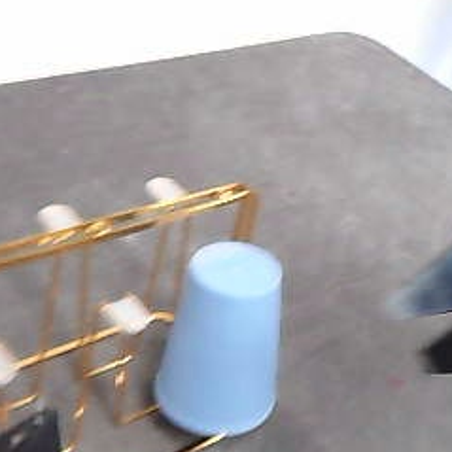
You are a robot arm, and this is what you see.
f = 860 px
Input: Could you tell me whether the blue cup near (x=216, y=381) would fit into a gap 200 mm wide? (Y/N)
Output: Y
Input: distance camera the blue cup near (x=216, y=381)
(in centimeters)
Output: approx. 55.2 cm
